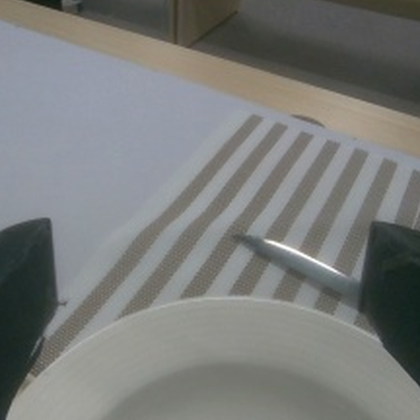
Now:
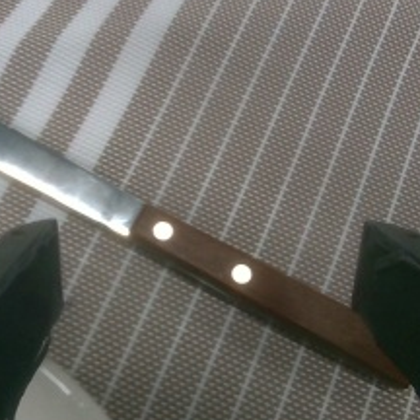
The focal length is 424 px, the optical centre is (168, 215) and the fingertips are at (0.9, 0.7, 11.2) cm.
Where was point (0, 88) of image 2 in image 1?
[306, 243]
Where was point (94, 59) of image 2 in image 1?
[355, 233]
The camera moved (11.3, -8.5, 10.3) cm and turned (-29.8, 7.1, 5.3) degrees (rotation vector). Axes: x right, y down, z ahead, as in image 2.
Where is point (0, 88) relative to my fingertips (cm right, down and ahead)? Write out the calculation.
Match in image 1: (306, 243)
Lens distortion: small
Without the rotation = (306, 243) rotated by (29.8, -7.1, -5.3) degrees = (252, -1)
Disparity in x = 252 - 0 = 252 px
Pixels from centre = 252 - 168 = 84 px
Depth = (focal length * move right - pixels from centre * move ahead) / disparity = (424 * 11.3 - 84 * 10.3) / 252 = (4791.2 - 865.2) / 252 = 3926 / 252 = 15.6 cm
Right of the camera = (x - centre x) * depth / focal length = (0 - 168) * 15.6 / 424 = -6.2 cm
Down from the camera = (y - centre y) * depth / focal length = (88 - 215) * 15.6 / 424 = -4.7 cm
From the fingertips = (right, down, depth) - fingertips = (-6.2, -4.7, 15.6) - (0.9, 0.7, 11.2) = (-7.1, -5.4, 4.4) cm
Between the fingers? no
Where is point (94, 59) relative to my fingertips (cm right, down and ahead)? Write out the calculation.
Match in image 1: (355, 233)
Lens distortion: small
Without the rotation = (355, 233) rotated by (29.8, -7.1, -5.3) degrees = (304, -17)
Disparity in x = 304 - 94 = 210 px
Pixels from centre = 304 - 168 = 136 px
Depth = (focal length * move right - pixels from centre * move ahead) / disparity = (424 * 11.3 - 136 * 10.3) / 210 = (4791.2 - 1400.8) / 210 = 3390.4 / 210 = 16.1 cm
Right of the camera = (x - centre x) * depth / focal length = (94 - 168) * 16.1 / 424 = -2.8 cm
Down from the camera = (y - centre y) * depth / focal length = (59 - 215) * 16.1 / 424 = -5.9 cm
From the fingertips = (right, down, depth) - fingertips = (-2.8, -5.9, 16.1) - (0.9, 0.7, 11.2) = (-3.7, -6.6, 4.9) cm
Between the fingers? no
